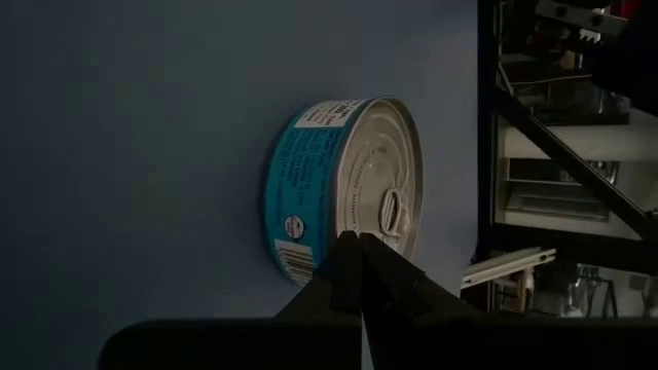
- How far forward along the gripper's pointing direction does the tin at 344,185 sit relative to the gripper's fingertips (centimetres)?
- Approx. 1.4 centimeters
- Sideways and up-down adjustment to point the claw at the tin at 344,185 (centimetres)?
- Left by 0.5 centimeters / up by 1.6 centimeters
